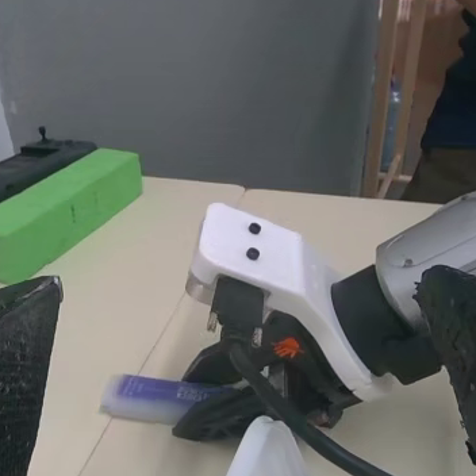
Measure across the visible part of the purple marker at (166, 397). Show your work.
True span ≈ 2.7 cm
Edges: (163, 424), (169, 380)
Apparent span = √((169 − 163)² + (424 − 380)²) = 44 px
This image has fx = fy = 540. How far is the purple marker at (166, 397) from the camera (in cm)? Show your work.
Distance = focal length × true span ÷ apparent span = 540 × 2.7 ÷ 44 = 33.1 cm
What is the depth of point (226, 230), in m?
0.222
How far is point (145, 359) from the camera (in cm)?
35.4
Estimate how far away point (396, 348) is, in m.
0.222
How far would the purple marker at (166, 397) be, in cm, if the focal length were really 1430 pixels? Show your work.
Distance = focal length × true span ÷ apparent span = 1430 × 2.7 ÷ 44 = 87.8 cm
